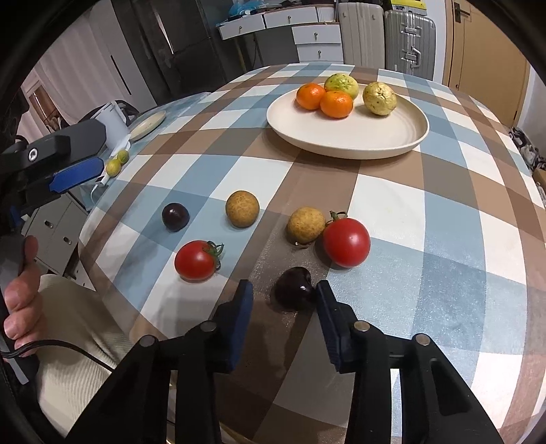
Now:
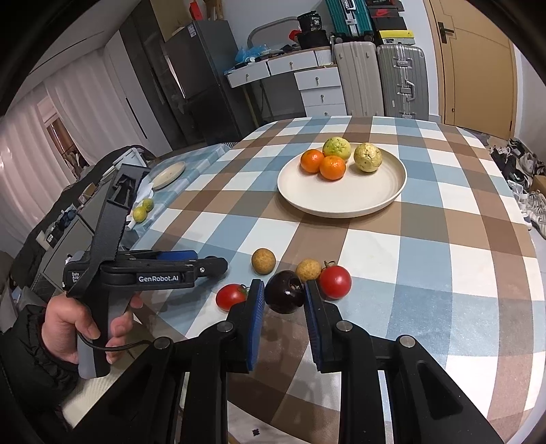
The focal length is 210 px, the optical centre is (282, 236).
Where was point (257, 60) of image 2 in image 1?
[252, 13]
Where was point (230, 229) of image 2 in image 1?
[204, 171]
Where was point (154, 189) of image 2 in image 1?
[131, 140]
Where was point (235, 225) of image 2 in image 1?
[210, 166]
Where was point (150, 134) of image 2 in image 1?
[134, 90]
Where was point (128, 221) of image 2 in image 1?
[101, 176]
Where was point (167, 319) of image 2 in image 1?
[123, 288]
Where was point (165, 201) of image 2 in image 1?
[139, 150]
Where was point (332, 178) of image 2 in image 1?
[336, 116]
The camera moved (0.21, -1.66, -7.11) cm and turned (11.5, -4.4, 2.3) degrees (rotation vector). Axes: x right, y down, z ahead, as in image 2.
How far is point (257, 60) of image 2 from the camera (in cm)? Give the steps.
Match in image 1: (252, 13)
Lens distortion: too large to triangulate
Estimated depth: about 153.6 cm
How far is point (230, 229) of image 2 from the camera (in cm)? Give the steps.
Match in image 1: (204, 171)
Lens distortion: too large to triangulate
Estimated depth: about 33.2 cm
